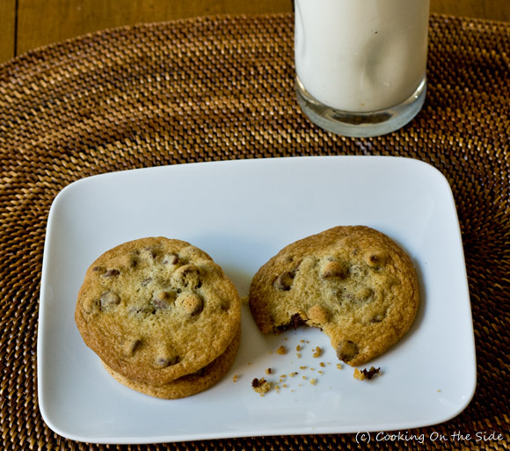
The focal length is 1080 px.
Query: How much length does the white square plate have in mm? Tell me briefly.
Result: Estimated 208 millimeters.
Query: gripper aperture needed for the bitten chocolate chip cookie at (x=340, y=291) in mm? Answer in a sentence.
Result: That'd be about 79 millimeters.
Query: How far is the bitten chocolate chip cookie at (x=340, y=291) away from the white square plate at (x=242, y=244) in mm? Tell me briefly.
Result: About 61 millimeters, straight-line.
Query: Let me know the depth of the bitten chocolate chip cookie at (x=340, y=291). In mm, please. Tell me briefly.
Result: Estimated at 510 millimeters.
